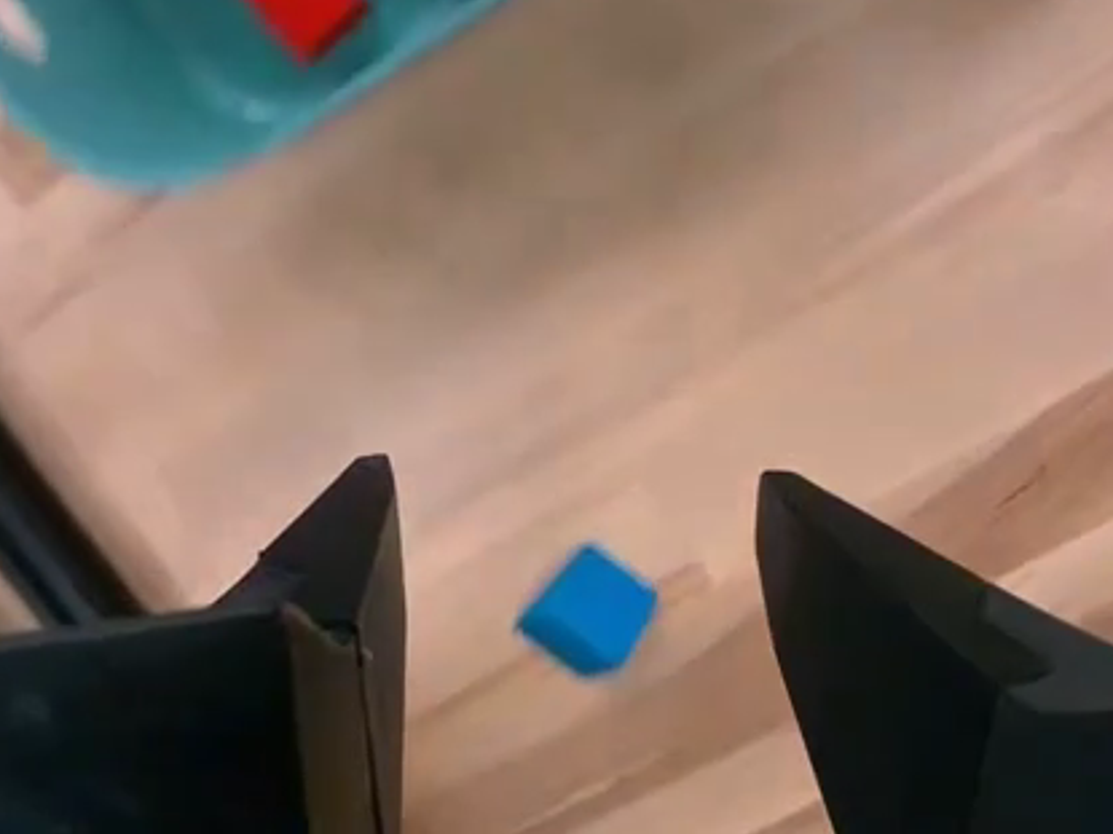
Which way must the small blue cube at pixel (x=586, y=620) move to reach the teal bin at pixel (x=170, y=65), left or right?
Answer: Left
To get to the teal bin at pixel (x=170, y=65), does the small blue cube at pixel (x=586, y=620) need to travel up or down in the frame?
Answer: Up
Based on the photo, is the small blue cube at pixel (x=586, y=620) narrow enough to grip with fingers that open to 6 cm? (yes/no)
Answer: Yes
